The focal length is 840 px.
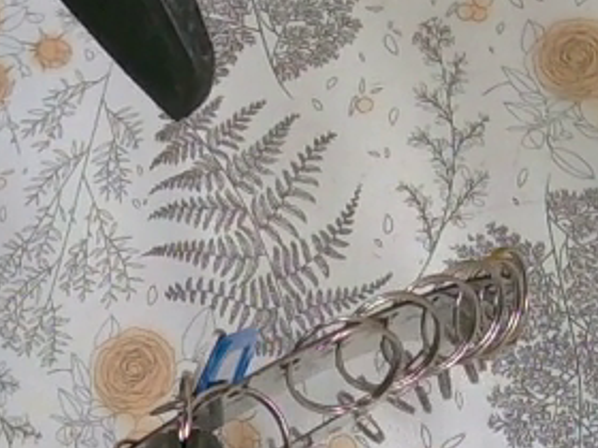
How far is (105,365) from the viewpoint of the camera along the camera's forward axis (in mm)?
368

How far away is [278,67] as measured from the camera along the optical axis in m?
0.411

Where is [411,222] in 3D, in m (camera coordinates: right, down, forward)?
(0.048, 0.000, 0.376)

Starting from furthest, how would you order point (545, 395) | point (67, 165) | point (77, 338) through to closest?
1. point (67, 165)
2. point (77, 338)
3. point (545, 395)

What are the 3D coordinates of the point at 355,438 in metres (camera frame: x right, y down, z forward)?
(0.023, 0.089, 0.345)

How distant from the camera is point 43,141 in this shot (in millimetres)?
414

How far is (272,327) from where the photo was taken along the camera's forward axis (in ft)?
1.199

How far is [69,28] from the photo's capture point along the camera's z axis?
436 millimetres

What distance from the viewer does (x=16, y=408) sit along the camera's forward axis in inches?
14.41

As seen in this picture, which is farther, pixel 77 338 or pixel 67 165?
pixel 67 165

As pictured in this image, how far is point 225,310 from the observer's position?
37.1cm

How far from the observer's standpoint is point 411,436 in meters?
0.342

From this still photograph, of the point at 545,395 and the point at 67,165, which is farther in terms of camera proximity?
the point at 67,165

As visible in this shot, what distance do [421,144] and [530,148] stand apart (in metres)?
0.045

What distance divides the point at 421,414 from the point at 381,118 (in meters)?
0.135

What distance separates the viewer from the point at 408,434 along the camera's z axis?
343 mm

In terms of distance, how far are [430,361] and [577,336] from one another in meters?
0.059

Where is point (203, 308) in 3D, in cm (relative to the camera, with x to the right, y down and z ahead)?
(-4.3, 3.8, 37.3)

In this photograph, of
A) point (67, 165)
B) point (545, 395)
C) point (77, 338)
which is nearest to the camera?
point (545, 395)

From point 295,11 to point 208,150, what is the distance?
8.0cm

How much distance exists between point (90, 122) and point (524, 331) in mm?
224

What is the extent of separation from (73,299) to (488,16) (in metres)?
0.228
